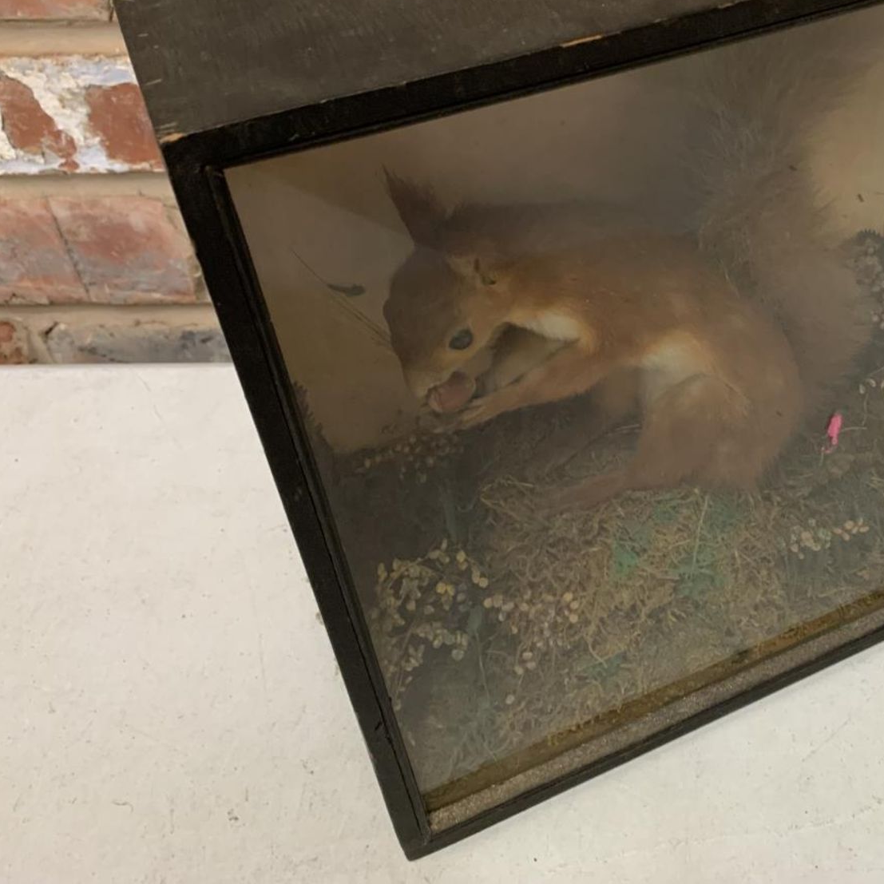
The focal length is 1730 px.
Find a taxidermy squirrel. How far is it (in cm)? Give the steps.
Location: (647, 297)
Endpoints: (403, 370), (840, 247)
Size in the image = sqrt((840 - 403)**2 + (370 - 247)**2) = 454 px
Physical size ~ 18.5 cm
Distance from the camera = focal length * physical size / size in the image = 1730 * 18.5 / 454 = 70.5 cm
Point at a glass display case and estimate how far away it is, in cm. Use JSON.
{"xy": [665, 255], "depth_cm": 70.3}
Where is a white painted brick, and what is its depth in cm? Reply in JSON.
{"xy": [44, 113], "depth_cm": 94.8}
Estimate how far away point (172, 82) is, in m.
0.585
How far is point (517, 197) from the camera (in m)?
0.651
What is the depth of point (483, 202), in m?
0.647
